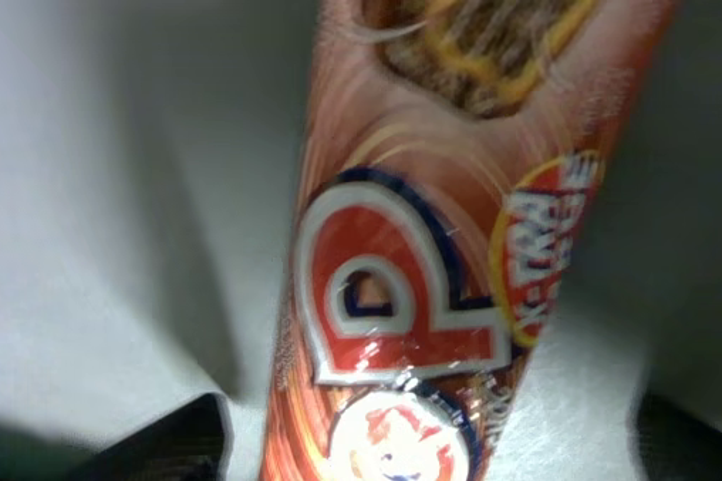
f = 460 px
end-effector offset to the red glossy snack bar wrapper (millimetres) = 6 to the right / 66 up / 12 back
